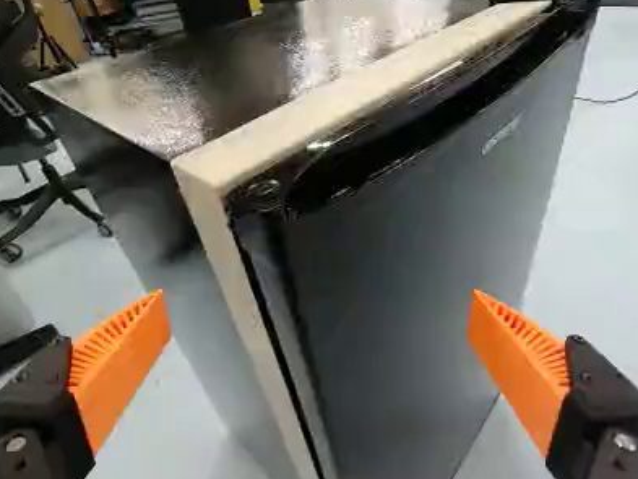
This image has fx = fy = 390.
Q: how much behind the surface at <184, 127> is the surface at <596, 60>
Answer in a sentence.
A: How much farther the surface at <596, 60> is than the surface at <184, 127> from the camera: 213.1 cm.
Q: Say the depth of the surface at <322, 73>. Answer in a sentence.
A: Along the camera's viewing axis, the surface at <322, 73> is 29.8 cm out.
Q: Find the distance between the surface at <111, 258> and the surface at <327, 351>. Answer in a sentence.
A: Taking depth into account, the surface at <111, 258> and the surface at <327, 351> are 138.4 cm apart.
